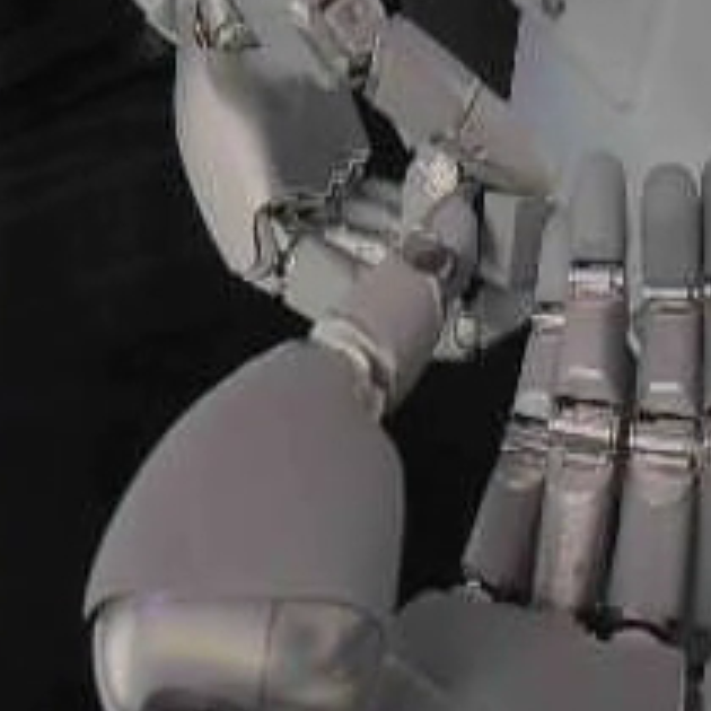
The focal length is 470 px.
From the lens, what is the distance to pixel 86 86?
1265mm

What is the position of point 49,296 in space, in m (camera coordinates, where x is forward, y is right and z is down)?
(0.936, -0.697, -0.098)

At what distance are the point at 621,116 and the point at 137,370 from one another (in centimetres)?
83.3

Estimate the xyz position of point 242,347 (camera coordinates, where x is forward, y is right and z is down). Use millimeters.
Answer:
(826, -203, -12)

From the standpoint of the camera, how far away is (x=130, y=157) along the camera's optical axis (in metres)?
1.119

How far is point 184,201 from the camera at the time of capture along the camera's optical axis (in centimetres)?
100.6

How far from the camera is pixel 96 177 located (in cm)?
109.7

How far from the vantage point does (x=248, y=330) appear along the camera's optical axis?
842mm

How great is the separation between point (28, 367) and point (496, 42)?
0.975 meters

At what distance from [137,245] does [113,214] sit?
13.1 centimetres

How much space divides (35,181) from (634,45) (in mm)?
1431

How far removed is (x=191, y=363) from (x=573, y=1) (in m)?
0.751

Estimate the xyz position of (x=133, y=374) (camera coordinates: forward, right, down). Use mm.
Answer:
(826, -416, 30)

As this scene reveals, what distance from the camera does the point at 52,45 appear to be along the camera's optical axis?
1.122 metres

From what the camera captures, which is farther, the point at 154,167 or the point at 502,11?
the point at 154,167

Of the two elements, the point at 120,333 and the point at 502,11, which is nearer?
the point at 502,11

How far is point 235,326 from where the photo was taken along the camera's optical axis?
0.851 metres

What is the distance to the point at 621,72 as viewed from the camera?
0.212 meters

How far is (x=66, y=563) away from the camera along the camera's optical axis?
0.676 metres

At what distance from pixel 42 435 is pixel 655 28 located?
99.1cm
